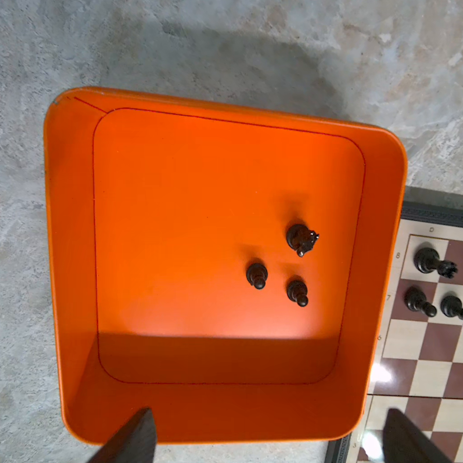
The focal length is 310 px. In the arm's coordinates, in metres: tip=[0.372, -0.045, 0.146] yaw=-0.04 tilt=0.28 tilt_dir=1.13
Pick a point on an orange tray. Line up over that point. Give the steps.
Orange tray: pixel (182, 183)
Where the gripper would land: (245, 282)
Error right in the image ≈ -0.040 m
Error up in the image ≈ 0.066 m
Image right, in the arm's axes = (cos(yaw), sin(yaw)) = (cos(-0.04), sin(-0.04)) = (0.999, -0.040)
Image up, in the arm's axes = (-sin(yaw), cos(yaw)) = (0.040, 0.999)
Move = error right × image right + error up × image up = -0.040 × (0.999, -0.040) + 0.066 × (0.040, 0.999) = (-0.037, 0.068) m
New position = tip + move = (0.372, -0.045) + (-0.037, 0.068) = (0.335, 0.023) m
Length of the move = √((-0.037)² + 0.068²) = 0.077 m
Already lined up (within 0.02 m)? 0.077 ≥ 0.02, so no
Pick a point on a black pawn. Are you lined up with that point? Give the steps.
Black pawn: pixel (452, 307)
Where the gripper would land: (245, 282)
Error right in the image ≈ 0.155 m
Error up in the image ≈ -0.020 m
Image right, in the arm's axes = (cos(yaw), sin(yaw)) = (cos(-0.04), sin(-0.04)) = (0.999, -0.040)
Image up, in the arm's axes = (-sin(yaw), cos(yaw)) = (0.040, 0.999)
Move = error right × image right + error up × image up = 0.155 × (0.999, -0.040) + (-0.020) × (0.040, 0.999) = (0.154, -0.026) m
New position = tip + move = (0.372, -0.045) + (0.154, -0.026) = (0.526, -0.071) m
Length of the move = √(0.154² + (-0.026)²) = 0.156 m
Lined up (within 0.02 m)? 0.156 ≥ 0.02, so no
